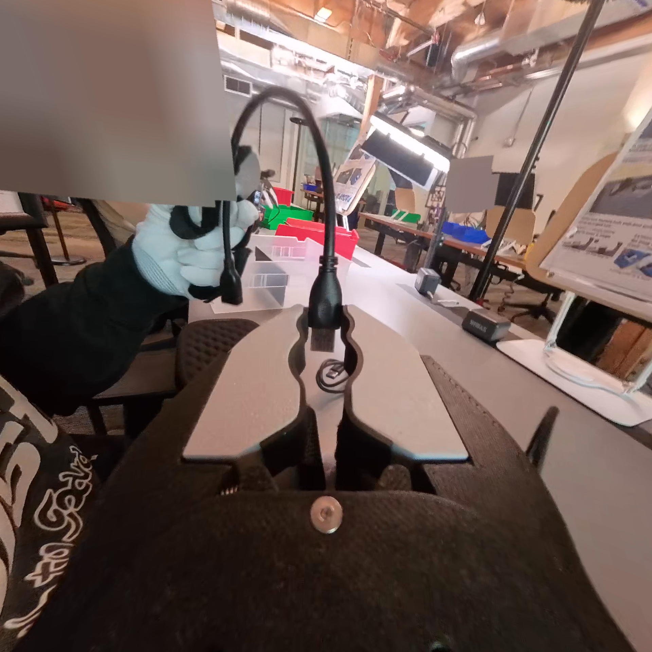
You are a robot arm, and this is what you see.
1. The desk at pixel x=395, y=307 from the surface at x=606, y=359, distance?
Close to 2538 millimetres.
2. The surface at x=553, y=290 from the surface at x=113, y=455, distance?
Close to 2159 millimetres.
3. The surface at x=241, y=611 from the surface at x=385, y=59, distance?
Close to 6110 millimetres.
4. The surface at x=560, y=78 from the surface at x=152, y=318, distance?
Close to 1925 millimetres.
5. Give me the range from the camera to the desk at pixel x=395, y=307.
It's roughly 678 millimetres from the lens.
6. Which has the larger distance to the camera, the surface at x=606, y=359 or the surface at x=152, y=318?
Looks like the surface at x=606, y=359.
